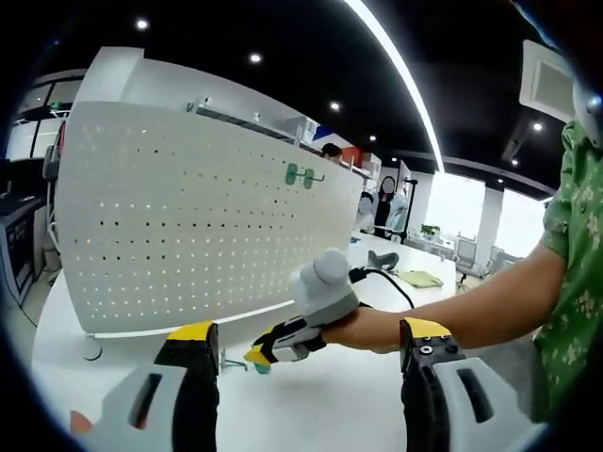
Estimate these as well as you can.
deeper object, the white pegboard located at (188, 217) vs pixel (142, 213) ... the white pegboard located at (188, 217)
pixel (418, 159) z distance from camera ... 16.0 ft
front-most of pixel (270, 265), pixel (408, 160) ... pixel (270, 265)
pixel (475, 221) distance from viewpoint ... 13.2 ft
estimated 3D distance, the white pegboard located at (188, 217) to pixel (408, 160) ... 20.1 ft
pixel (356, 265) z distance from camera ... 3.1 ft
